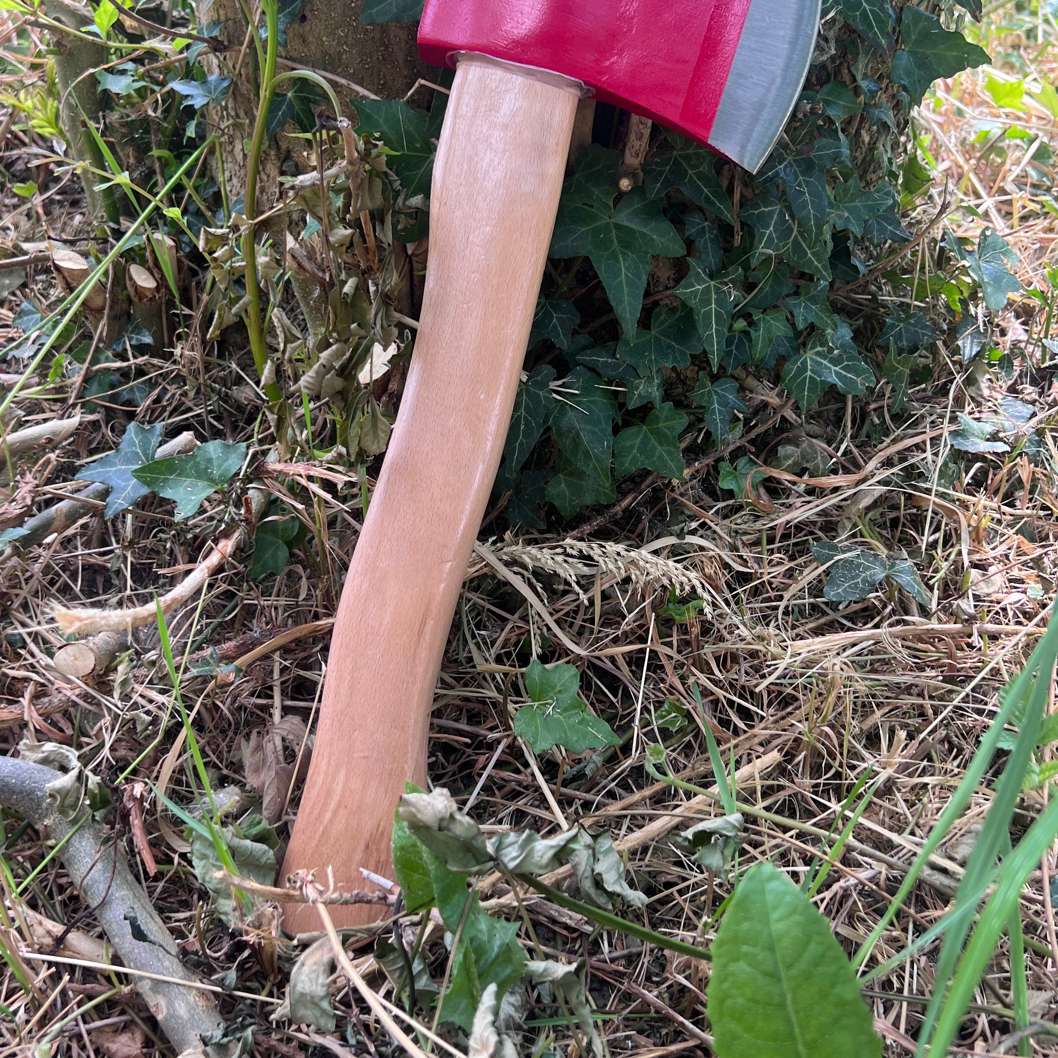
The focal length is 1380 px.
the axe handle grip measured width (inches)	1.5
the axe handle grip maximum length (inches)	12.6
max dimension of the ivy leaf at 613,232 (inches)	2.8
